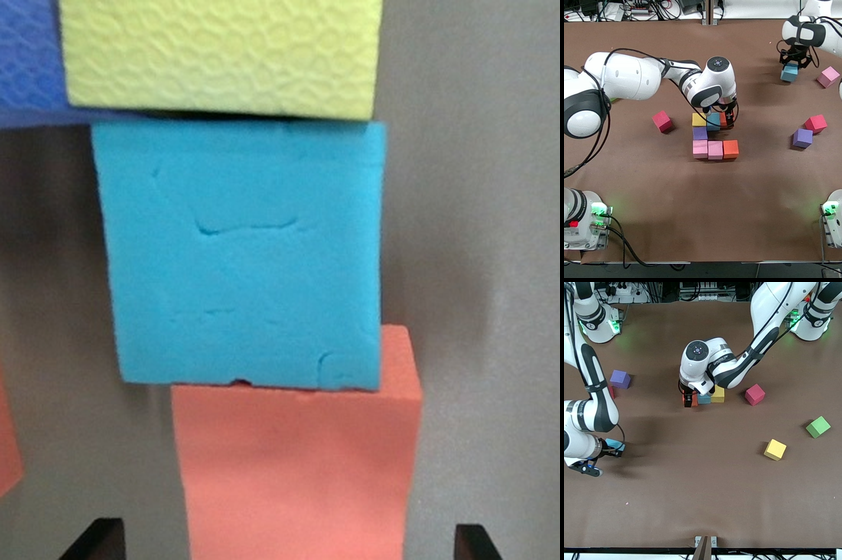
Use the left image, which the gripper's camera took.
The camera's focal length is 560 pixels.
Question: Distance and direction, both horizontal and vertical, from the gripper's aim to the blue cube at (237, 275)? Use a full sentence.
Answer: You point straight at the blue cube at (237, 275) after moving 9 mm left and 80 mm up.

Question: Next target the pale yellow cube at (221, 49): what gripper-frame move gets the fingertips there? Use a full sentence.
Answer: For the tool tip to get to the pale yellow cube at (221, 49), move it 9 mm left, 121 mm up and 51 mm back.

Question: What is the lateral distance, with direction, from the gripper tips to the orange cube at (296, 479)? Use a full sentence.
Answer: The sideways correction needed to align the end effector with the orange cube at (296, 479) is 3 mm right.

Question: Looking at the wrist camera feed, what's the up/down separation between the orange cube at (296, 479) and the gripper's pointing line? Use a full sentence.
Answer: Viewed through the wrist-mounted camera, the orange cube at (296, 479) is displaced vertically from the gripper's boresight by 31 mm up.

